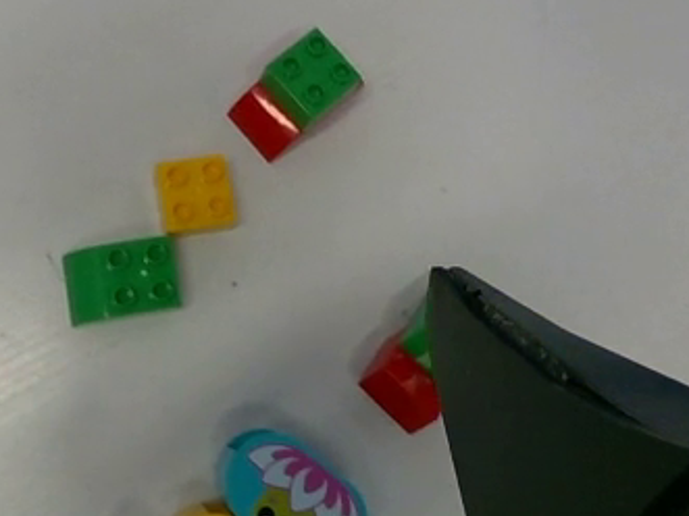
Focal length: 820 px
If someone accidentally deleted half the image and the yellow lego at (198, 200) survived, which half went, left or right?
Right
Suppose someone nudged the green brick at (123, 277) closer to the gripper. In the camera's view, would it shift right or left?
Right
